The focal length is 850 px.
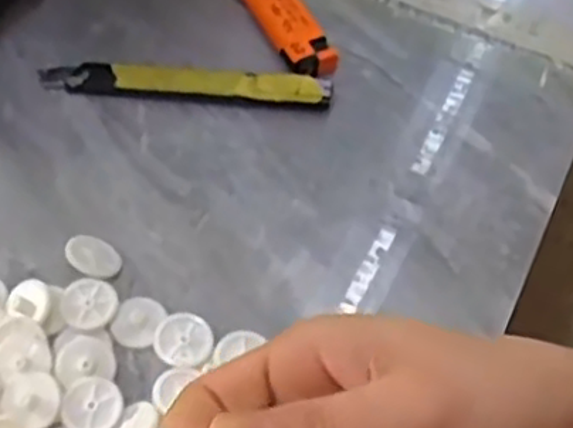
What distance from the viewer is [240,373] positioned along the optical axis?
25.6 centimetres

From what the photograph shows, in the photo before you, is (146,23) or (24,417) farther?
(146,23)

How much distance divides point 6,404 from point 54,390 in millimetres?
17

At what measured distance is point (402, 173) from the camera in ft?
1.252

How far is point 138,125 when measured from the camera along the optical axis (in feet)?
1.281

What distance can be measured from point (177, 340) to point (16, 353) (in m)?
0.059

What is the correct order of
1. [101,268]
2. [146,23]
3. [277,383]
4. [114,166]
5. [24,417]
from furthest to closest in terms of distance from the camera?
1. [146,23]
2. [114,166]
3. [101,268]
4. [24,417]
5. [277,383]

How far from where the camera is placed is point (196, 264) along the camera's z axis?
348mm

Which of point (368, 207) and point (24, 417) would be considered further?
point (368, 207)

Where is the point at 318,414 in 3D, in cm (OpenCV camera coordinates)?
(0.8, 5.4, 22.6)

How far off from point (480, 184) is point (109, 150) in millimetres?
166

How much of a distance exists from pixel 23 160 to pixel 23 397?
4.66 inches

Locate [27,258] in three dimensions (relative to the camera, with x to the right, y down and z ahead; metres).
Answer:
(-0.106, 0.018, 0.348)

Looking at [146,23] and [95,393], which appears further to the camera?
[146,23]

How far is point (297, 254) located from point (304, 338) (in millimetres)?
99

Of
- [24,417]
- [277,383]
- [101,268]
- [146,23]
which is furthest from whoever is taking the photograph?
[146,23]

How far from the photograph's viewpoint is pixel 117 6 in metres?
0.434

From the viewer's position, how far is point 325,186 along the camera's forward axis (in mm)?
372

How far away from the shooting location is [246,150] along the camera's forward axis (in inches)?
15.06

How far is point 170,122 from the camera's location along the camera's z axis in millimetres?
390

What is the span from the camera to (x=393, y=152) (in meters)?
0.389

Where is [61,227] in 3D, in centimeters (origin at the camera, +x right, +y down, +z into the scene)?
(-9.4, 0.6, 35.6)

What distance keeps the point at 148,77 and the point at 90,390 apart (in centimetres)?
15.6
